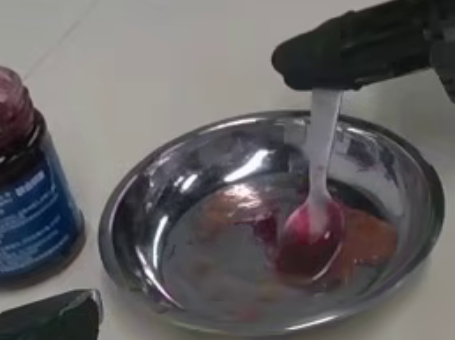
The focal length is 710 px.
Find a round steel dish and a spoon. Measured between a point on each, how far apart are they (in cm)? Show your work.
Round steel dish: at (187, 226), depth ≈ 31.5 cm
Spoon: at (309, 243), depth ≈ 29.2 cm
Offset in the image plane ≈ 5.4 cm
Depth offset = 31.5 − 29.2 = 2.3 cm
Distance = √(offset in the image plane² + depth offset²) = √(5.4² + 2.3²) = 5.9 cm
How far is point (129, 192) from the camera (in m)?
0.311
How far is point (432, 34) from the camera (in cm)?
26.6
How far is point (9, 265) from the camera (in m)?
0.292
